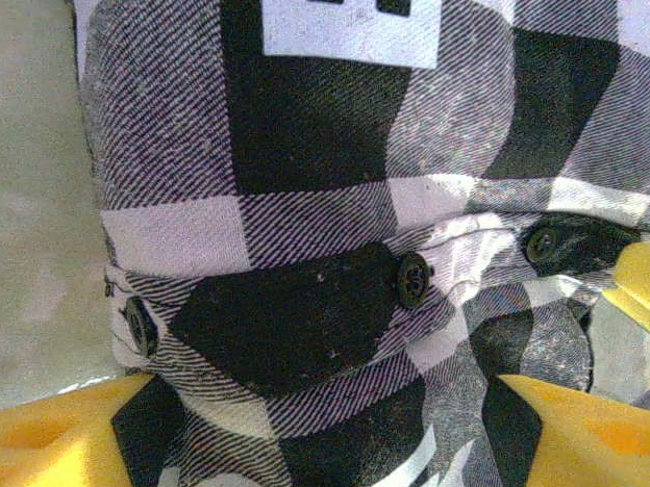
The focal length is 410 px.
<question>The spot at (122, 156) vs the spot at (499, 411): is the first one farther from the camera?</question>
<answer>No</answer>
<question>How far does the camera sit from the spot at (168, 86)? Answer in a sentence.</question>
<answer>The distance between the lens and the spot at (168, 86) is 0.062 m.</answer>
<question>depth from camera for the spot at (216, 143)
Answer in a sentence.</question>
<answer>The spot at (216, 143) has a depth from the camera of 0.065 m.</answer>
